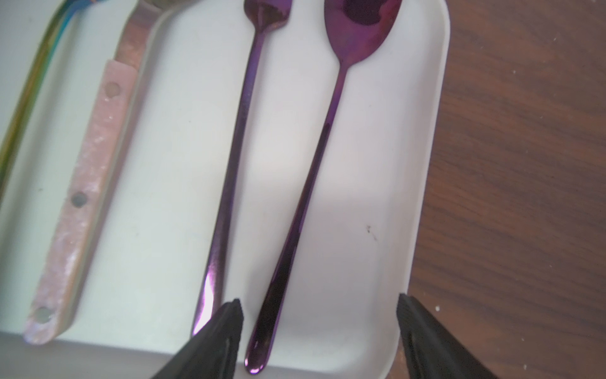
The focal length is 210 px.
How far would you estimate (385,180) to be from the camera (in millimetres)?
114

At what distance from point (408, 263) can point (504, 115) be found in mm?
100

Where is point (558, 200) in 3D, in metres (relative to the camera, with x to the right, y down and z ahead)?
(0.145, 0.005, 0.125)

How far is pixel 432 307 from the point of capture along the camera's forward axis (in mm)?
114

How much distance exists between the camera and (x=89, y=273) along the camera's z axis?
10.0cm

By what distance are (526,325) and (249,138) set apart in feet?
0.59

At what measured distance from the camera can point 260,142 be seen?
0.11m

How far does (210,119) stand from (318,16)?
78 millimetres

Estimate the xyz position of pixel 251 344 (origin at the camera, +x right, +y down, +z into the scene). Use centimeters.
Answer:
(-3.1, 7.1, 10.4)

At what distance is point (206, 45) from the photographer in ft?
0.36

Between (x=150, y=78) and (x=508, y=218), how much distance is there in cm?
20.4

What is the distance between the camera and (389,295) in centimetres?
11.1

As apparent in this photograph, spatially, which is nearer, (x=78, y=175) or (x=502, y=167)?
(x=78, y=175)

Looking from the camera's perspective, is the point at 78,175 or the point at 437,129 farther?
the point at 437,129

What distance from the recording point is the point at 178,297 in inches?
4.08

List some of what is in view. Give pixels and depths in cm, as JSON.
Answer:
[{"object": "purple spoon", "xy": [315, 171], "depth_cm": 11.2}, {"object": "purple fork", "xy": [236, 147], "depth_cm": 10.7}]

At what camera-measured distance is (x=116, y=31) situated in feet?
0.35
